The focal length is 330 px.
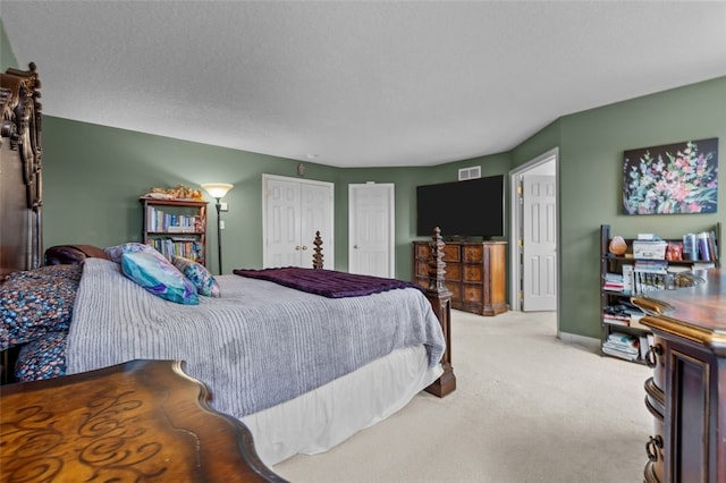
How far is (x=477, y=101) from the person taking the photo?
3146mm

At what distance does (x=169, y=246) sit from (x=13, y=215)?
2586mm

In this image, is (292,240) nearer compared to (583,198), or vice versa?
(583,198)

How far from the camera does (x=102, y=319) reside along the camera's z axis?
3.92ft

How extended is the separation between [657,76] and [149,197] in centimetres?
515

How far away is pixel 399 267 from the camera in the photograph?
6156 mm

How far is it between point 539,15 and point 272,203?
4.25 metres

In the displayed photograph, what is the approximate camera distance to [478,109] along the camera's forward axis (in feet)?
11.0

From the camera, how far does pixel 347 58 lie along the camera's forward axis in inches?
92.7

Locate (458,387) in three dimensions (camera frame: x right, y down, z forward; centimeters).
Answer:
(73, 112, 249)

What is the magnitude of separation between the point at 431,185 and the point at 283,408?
4.86m

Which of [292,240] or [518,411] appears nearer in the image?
[518,411]

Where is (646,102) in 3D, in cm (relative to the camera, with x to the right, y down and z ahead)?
(264, -130, 303)

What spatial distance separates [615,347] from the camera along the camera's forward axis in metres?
3.04

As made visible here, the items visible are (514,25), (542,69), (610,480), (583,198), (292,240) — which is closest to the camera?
(610,480)

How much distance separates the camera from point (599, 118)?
10.8 ft

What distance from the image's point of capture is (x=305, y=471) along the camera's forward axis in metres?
1.62

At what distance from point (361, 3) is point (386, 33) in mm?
310

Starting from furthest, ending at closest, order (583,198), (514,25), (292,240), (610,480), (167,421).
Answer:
(292,240) → (583,198) → (514,25) → (610,480) → (167,421)

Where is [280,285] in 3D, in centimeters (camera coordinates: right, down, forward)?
(-59, 31, 234)

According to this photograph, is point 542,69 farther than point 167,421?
Yes

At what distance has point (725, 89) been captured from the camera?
2672mm

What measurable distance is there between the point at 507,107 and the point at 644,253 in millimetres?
1841
